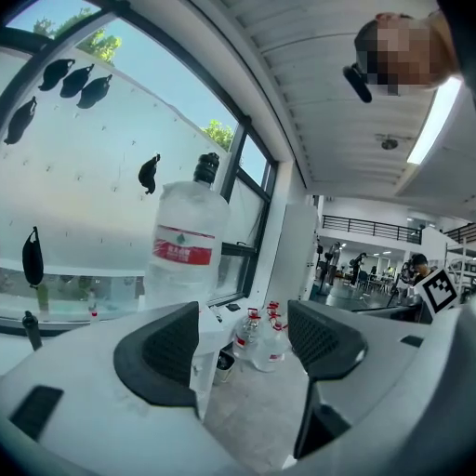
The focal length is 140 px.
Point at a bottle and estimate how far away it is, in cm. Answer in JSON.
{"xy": [191, 217], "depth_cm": 40.5}
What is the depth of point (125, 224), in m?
0.711
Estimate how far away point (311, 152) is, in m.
2.025
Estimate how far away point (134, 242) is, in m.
0.769
